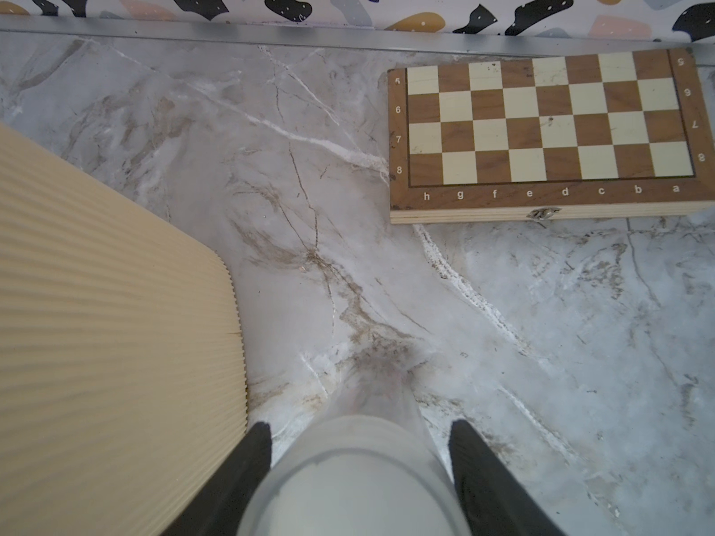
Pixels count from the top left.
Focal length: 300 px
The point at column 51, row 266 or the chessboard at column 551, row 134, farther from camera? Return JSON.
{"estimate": "chessboard at column 551, row 134"}
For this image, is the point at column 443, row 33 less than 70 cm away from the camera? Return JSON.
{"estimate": true}
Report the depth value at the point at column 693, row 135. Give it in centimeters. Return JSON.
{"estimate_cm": 21.9}
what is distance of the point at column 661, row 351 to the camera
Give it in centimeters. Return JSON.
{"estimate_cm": 22.4}
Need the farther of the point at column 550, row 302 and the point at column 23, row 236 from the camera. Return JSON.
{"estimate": "point at column 550, row 302"}
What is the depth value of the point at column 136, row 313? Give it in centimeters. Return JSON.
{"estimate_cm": 14.7}
